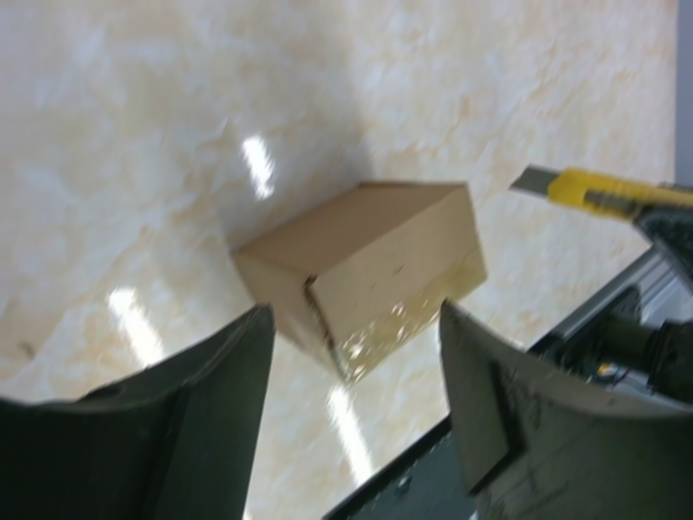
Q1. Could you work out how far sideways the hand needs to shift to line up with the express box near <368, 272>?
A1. 0.7 cm right

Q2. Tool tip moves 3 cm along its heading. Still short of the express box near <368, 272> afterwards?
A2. yes

